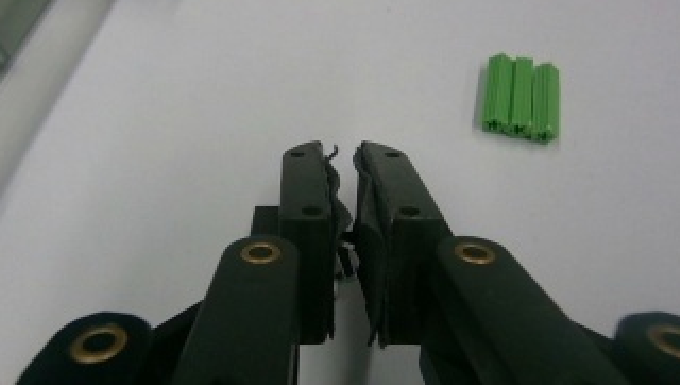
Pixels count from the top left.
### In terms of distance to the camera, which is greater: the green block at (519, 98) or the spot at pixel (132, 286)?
the green block at (519, 98)

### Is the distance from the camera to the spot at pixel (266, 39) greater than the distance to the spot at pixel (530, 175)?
yes

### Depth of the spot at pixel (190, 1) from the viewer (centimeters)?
15.4 centimeters

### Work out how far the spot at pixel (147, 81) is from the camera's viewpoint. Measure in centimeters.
13.7 centimeters

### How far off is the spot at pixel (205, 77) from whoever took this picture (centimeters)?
13.8 centimeters

